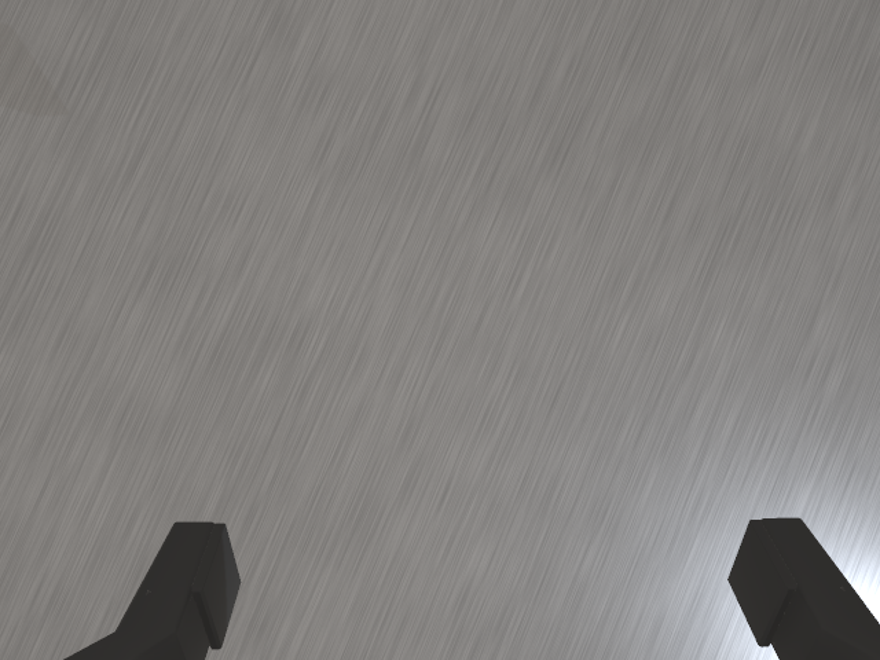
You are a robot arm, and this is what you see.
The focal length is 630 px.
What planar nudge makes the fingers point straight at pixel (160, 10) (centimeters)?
I'd say 11.3 centimetres to the left and 8.3 centimetres up.

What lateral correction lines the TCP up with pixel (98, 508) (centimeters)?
It's 13.4 centimetres to the left.

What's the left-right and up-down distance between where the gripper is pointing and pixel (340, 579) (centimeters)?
The offset is 4.5 centimetres to the left and 10.3 centimetres down.

